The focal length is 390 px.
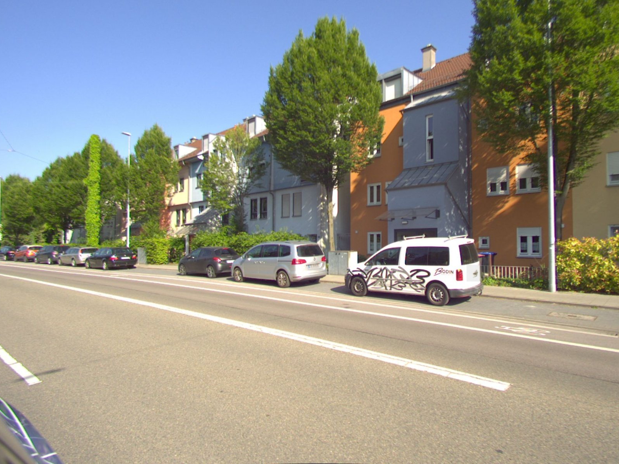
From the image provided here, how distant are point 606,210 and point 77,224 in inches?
1650

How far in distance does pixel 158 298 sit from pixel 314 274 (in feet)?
18.7

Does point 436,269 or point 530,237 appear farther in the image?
point 530,237

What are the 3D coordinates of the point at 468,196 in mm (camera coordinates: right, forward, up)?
(7498, 17944, 1615)

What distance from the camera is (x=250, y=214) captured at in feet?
94.2

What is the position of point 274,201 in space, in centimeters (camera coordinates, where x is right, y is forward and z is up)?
(-241, 2678, 208)

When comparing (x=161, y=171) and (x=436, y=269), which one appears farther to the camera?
(x=161, y=171)

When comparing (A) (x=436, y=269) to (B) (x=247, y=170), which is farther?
(B) (x=247, y=170)

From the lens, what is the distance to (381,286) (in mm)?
11712

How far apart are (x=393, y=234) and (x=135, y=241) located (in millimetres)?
21969

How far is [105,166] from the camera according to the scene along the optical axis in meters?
39.5

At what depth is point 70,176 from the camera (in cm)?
3795

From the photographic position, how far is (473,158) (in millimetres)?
17809

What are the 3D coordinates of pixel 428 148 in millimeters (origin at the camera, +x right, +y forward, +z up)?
(5868, 18731, 3997)

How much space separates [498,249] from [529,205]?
87.6 inches

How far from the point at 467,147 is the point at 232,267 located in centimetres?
1215

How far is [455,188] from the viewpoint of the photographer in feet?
55.6

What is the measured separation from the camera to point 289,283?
14.5 m

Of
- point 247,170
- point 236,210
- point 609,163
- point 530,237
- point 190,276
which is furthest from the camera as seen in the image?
point 236,210

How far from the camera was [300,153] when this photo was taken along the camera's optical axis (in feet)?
60.6

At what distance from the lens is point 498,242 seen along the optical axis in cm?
1695

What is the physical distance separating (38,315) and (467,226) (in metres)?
16.0

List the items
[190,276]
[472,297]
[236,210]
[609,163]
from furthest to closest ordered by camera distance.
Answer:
[236,210], [190,276], [609,163], [472,297]
